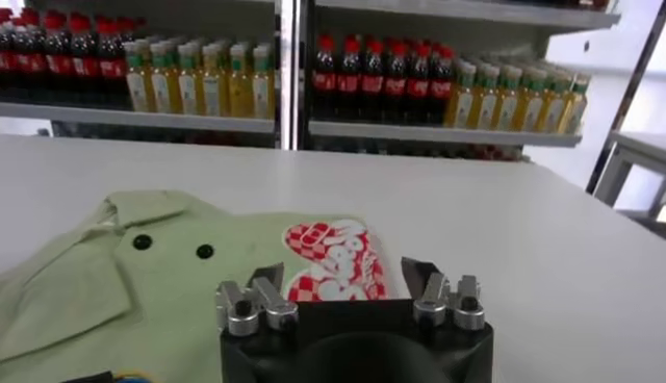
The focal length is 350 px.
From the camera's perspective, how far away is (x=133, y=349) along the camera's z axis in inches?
9.04

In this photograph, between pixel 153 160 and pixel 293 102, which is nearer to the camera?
pixel 153 160

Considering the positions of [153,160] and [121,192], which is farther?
[153,160]

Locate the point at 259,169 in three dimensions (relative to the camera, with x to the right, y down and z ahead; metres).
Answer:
(-0.116, -0.039, 0.517)

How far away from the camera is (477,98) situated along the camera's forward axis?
105.2 cm

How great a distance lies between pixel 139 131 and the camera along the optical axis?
125.8cm

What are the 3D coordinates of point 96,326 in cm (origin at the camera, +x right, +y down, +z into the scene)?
(-17.0, 9.2, 24.2)

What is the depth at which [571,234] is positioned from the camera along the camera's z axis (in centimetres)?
40.9

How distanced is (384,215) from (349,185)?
90 millimetres

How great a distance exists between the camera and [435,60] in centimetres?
101.8

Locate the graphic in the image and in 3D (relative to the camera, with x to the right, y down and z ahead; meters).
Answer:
[333,258], at (-0.004, 0.059, 0.324)

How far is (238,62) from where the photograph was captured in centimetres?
99.8

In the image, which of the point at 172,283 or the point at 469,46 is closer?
the point at 172,283

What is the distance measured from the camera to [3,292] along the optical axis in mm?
257

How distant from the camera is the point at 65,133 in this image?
1.220m

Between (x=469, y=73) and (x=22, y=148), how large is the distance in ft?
3.441

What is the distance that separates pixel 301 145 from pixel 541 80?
75.2 centimetres

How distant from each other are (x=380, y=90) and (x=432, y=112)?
0.182 meters
